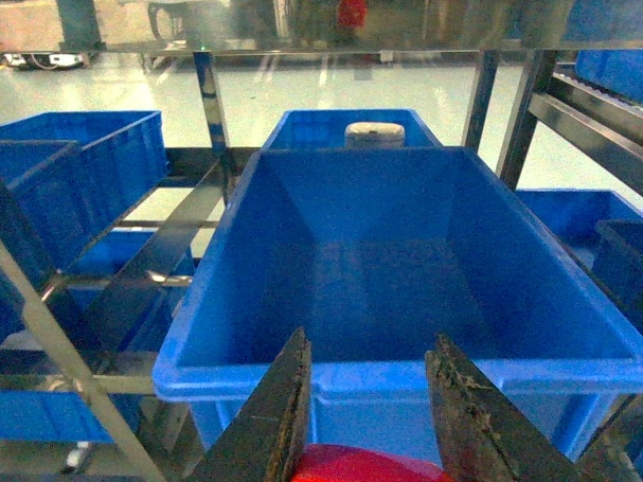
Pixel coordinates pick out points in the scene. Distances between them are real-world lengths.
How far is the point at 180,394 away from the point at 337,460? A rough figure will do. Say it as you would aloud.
Two hundred thirty millimetres.

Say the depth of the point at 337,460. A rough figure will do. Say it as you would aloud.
Seventy-seven millimetres.

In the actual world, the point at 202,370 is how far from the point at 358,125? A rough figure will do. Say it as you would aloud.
Seven hundred sixty-six millimetres.

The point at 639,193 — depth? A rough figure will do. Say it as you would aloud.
Six hundred thirteen millimetres.

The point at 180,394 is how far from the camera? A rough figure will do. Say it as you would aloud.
Two hundred seventy-seven millimetres.

